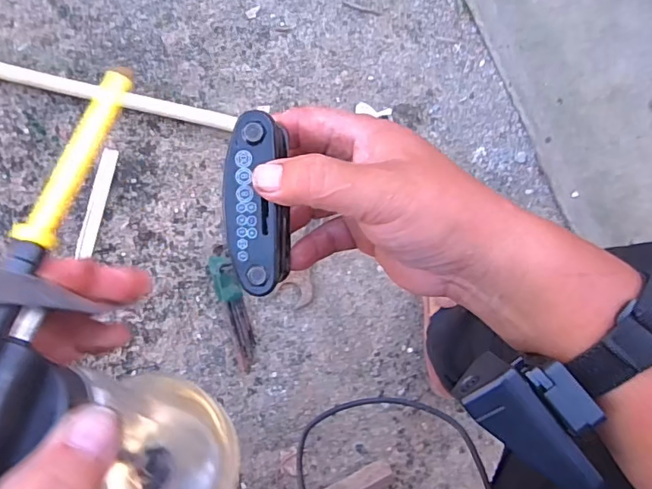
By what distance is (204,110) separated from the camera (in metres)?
0.725

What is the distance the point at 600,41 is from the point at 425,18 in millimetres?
257

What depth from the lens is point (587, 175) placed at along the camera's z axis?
2.515 ft

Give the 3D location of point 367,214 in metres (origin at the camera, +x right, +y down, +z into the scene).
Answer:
(0.019, -0.013, 0.228)

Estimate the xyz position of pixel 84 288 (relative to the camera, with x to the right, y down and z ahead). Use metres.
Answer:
(-0.090, 0.016, 0.191)

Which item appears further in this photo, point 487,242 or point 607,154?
point 607,154

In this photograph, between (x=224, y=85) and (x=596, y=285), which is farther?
(x=224, y=85)

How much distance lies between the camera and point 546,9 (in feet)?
2.446

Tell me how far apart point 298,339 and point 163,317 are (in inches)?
7.73

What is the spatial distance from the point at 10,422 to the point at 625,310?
0.782 feet

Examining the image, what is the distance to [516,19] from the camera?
2.459 feet

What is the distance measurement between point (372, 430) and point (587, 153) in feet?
1.706

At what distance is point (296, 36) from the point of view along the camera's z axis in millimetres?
742

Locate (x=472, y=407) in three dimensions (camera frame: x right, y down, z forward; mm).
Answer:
(68, 75, 238)

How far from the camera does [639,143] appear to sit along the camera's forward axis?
76.8cm

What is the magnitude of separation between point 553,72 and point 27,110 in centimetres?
74.2

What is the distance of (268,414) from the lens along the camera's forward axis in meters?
0.746

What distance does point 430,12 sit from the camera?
760 millimetres

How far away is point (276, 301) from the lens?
748mm

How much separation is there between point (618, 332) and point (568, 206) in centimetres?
60.5
